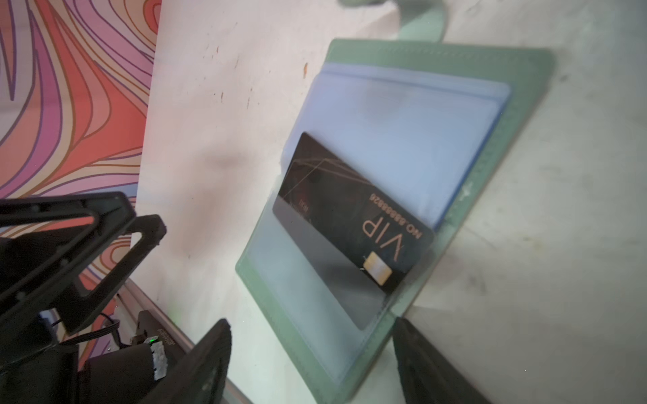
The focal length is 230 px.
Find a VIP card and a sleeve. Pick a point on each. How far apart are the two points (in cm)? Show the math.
VIP card: pixel (349, 216), depth ≈ 10.6 cm
Sleeve: pixel (297, 297), depth ≈ 12.7 cm
Gap in the image plane ≈ 5.1 cm
Depth gap = 12.7 − 10.6 = 2.1 cm
Straight-line distance = √(gap in the image plane² + depth gap²) = √(5.1² + 2.1²) = 5.5 cm
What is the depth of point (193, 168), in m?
0.27
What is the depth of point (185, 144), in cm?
29.5
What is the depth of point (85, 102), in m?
0.43
